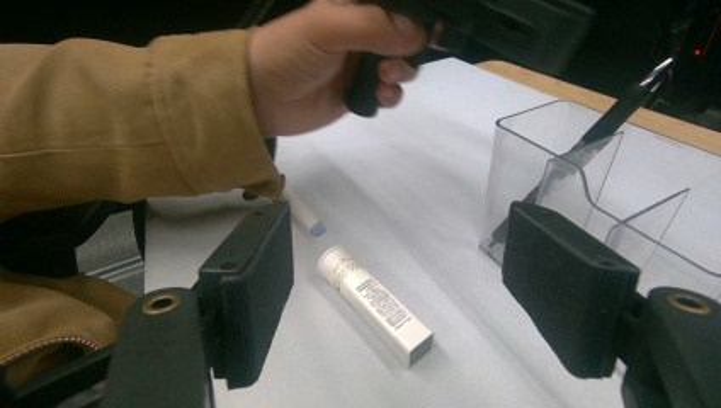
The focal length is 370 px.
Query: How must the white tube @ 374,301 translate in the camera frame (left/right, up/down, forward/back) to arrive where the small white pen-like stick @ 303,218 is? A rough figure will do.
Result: left by 6 cm / up by 5 cm / forward by 9 cm
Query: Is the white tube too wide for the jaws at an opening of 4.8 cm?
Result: no
